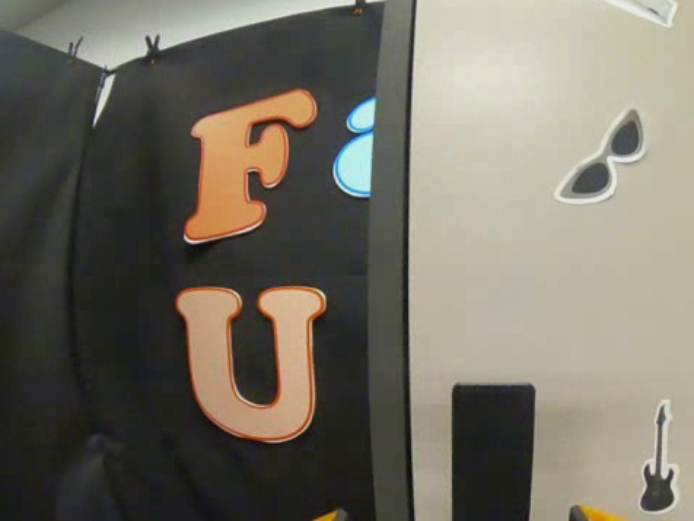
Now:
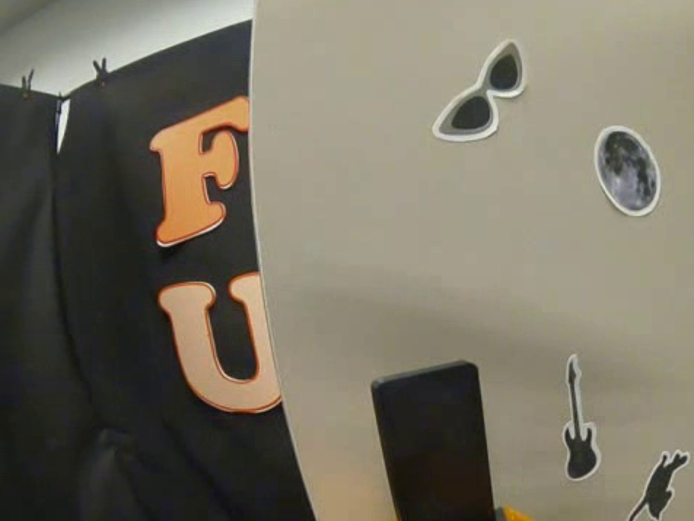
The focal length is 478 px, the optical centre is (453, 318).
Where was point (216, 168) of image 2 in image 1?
[261, 164]
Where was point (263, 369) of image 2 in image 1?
[287, 395]
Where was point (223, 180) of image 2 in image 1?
[268, 177]
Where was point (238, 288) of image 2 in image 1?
[269, 301]
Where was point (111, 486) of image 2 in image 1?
[95, 488]
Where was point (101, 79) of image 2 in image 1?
[151, 56]
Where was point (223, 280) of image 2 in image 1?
[253, 291]
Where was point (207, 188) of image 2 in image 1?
[249, 185]
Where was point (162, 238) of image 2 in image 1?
[190, 234]
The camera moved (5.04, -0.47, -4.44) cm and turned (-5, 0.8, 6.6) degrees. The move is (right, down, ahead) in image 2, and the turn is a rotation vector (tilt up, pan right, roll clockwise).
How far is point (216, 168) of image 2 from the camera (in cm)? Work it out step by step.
Match in image 1: (261, 164)
Lens distortion: too large to triangulate
Depth ≈ 74.4 cm
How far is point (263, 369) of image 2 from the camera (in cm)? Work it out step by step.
Match in image 1: (287, 395)
Lens distortion: too large to triangulate
Depth ≈ 77.0 cm
